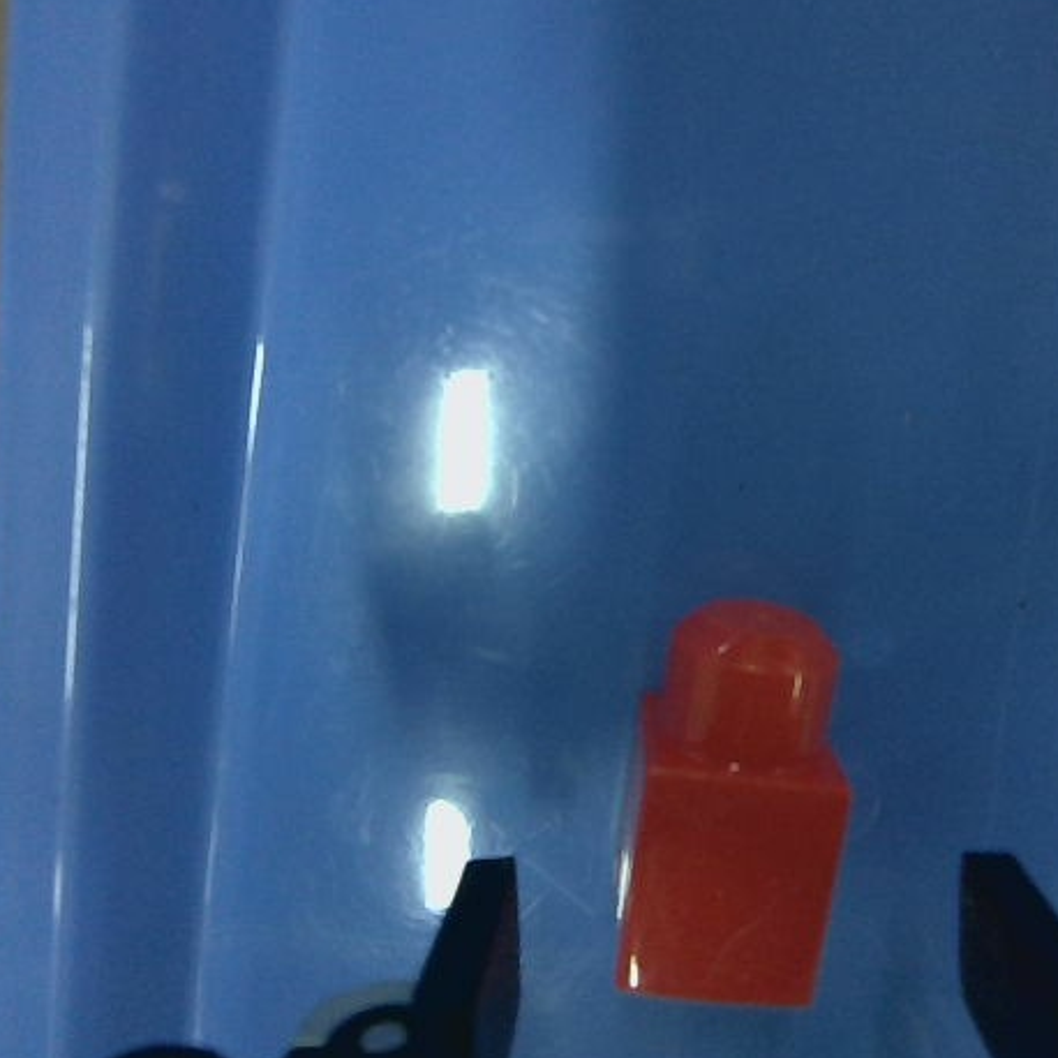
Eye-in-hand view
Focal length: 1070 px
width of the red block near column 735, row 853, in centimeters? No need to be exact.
Something like 3 cm.
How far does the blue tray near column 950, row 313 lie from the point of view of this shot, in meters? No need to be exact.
It's about 0.18 m away.
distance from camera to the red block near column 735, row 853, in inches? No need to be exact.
The camera is 7 in from the red block near column 735, row 853.
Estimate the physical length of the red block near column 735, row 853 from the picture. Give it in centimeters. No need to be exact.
Around 6 cm long.
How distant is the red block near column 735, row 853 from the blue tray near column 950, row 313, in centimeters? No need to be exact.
Straight line: 10 cm.
